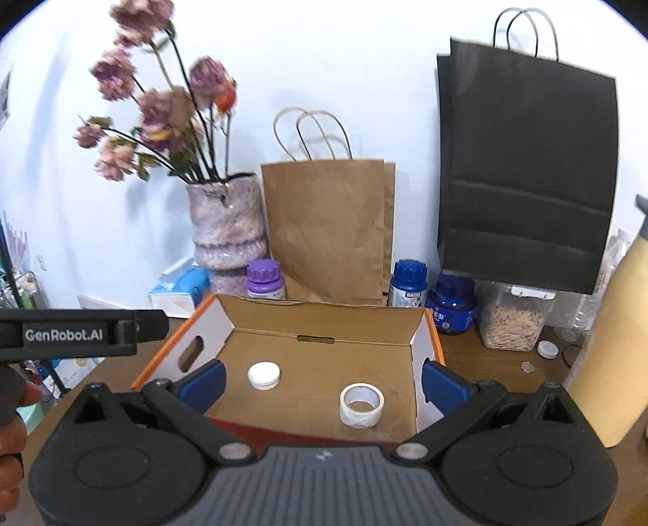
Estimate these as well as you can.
What distance is there between the spot at column 342, row 35 and the spot at column 179, row 117 (millimetres)? No need to be exact.
Answer:
291 mm
Please tell me the depth of the spot at column 473, row 310 as seen from the camera. Measure in millimetres. No need to be exact.
Answer:
440 mm
checking depth order, the spot at column 480, row 206 or the spot at column 332, row 177 nearer the camera?
Answer:
the spot at column 480, row 206
What's nearer the camera in this picture, the spot at column 525, row 371 or the spot at column 179, row 117?
Answer:
the spot at column 179, row 117
depth of the spot at column 342, row 35
Measure in millimetres. No need to be exact.
Answer:
353 mm
Please report the distance between the lens and the spot at column 538, row 473. Measure in millimetres. No need to be exact.
Answer:
40 mm
Give the 3D distance separating the spot at column 480, row 206 and the spot at column 332, row 177. Measure in millimetres. No need to be exact.
Answer:
210 mm
